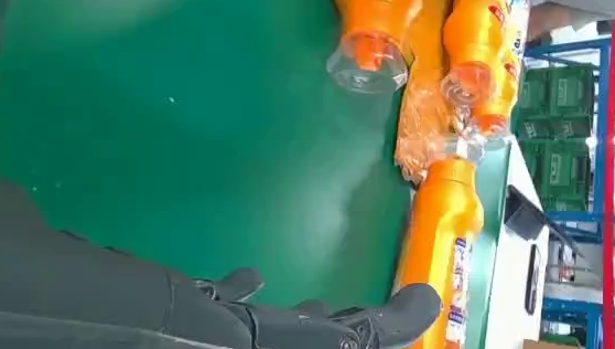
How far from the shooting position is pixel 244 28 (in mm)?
311

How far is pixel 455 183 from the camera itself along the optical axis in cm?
47.7

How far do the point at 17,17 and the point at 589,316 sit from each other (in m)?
2.51

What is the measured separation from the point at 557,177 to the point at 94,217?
2.68 meters

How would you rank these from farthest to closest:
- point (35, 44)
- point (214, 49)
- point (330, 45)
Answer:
point (330, 45) → point (214, 49) → point (35, 44)

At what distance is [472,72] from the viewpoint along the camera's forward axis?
0.54m

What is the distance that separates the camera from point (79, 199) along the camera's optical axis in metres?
0.22

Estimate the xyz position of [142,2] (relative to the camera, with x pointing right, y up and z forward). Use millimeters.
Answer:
(-85, 88, 247)

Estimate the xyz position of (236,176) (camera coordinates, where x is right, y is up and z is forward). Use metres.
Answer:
(-0.046, -0.001, 0.309)

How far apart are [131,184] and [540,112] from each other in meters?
2.86

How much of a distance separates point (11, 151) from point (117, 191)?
5.2 centimetres

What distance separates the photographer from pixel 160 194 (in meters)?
0.26

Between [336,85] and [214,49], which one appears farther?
[336,85]

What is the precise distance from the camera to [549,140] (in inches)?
101.70

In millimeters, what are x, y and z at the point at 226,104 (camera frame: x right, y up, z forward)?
(-51, 44, 300)

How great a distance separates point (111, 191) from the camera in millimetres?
235

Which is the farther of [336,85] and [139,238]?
[336,85]

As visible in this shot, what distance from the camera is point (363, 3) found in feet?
1.20

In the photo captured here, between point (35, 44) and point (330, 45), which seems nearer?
point (35, 44)

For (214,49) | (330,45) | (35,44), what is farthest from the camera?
(330,45)

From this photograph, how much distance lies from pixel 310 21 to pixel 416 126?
0.648 ft

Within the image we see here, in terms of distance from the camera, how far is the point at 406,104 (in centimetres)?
50.4

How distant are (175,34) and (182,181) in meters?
0.08
